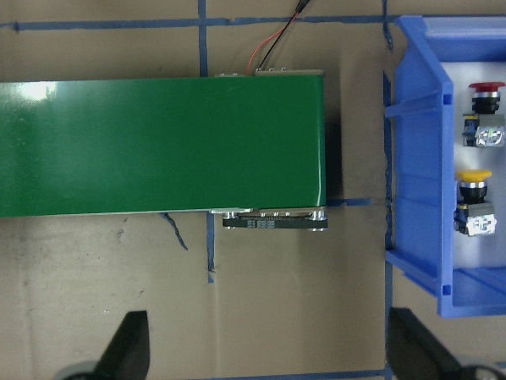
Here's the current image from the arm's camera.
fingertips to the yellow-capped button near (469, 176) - 40.3 cm
